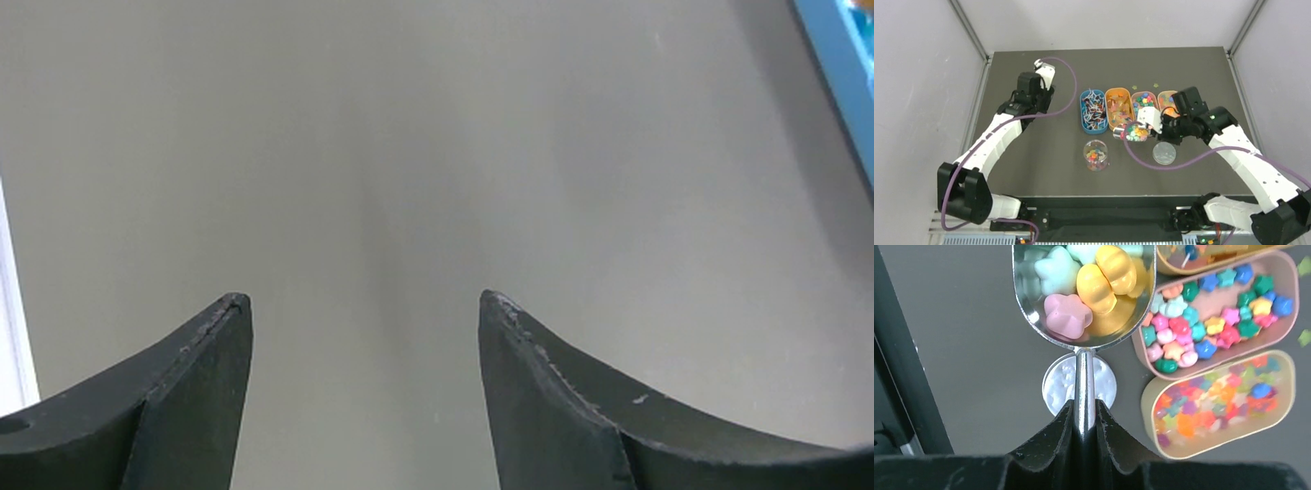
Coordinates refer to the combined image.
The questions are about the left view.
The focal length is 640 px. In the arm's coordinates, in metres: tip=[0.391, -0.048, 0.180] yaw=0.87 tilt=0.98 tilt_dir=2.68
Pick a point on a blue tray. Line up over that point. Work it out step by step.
Blue tray: pixel (834, 15)
Spot straight below the gripper: (486, 289)
Error right in the image ≈ 0.131 m
Error up in the image ≈ 0.096 m
Image right, in the arm's axes = (cos(yaw), sin(yaw)) = (cos(0.87), sin(0.87)) = (0.645, 0.764)
Image up, in the arm's axes = (-sin(yaw), cos(yaw)) = (-0.764, 0.645)
Move = error right × image right + error up × image up = 0.131 × (0.645, 0.764) + 0.096 × (-0.764, 0.645) = (0.011, 0.162) m
New position = tip + move = (0.391, -0.048) + (0.011, 0.162) = (0.402, 0.114) m
Length of the move = √(0.011² + 0.162²) = 0.162 m
Already lined up (within 0.02 m)? 0.162 ≥ 0.02, so no
